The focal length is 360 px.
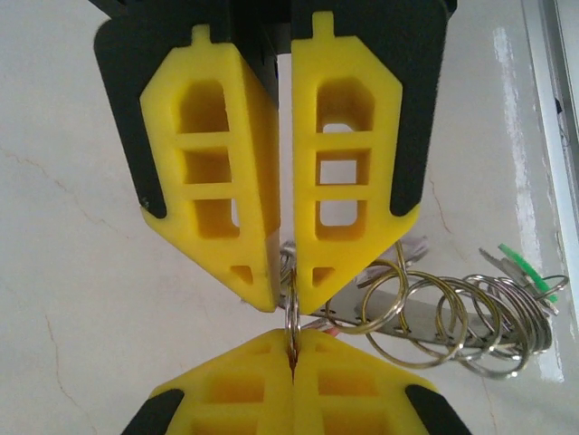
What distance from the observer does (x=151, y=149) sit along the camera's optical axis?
7.0 cm

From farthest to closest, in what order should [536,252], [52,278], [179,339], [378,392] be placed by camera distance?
[52,278], [179,339], [536,252], [378,392]

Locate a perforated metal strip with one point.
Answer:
(425, 313)

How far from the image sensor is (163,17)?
0.062 meters

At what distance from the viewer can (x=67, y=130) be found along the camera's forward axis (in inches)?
13.09

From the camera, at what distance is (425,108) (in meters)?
0.062

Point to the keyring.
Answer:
(291, 313)

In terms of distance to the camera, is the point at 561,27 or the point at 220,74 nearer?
the point at 220,74

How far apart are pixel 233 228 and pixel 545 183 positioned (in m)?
0.228

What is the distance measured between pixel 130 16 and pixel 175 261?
253mm

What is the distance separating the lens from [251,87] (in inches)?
2.79

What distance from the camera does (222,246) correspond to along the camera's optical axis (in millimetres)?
79

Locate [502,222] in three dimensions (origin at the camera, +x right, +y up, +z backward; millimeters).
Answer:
(139, -4, -231)

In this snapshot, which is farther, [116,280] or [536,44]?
[116,280]

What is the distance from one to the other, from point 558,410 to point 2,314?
0.466m

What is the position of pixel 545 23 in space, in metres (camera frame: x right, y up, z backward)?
(0.166, 0.126, -0.229)

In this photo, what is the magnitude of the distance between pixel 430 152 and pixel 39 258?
35.7 cm

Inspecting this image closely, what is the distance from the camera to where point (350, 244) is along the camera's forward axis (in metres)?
0.074

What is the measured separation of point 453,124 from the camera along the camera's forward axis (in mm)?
241
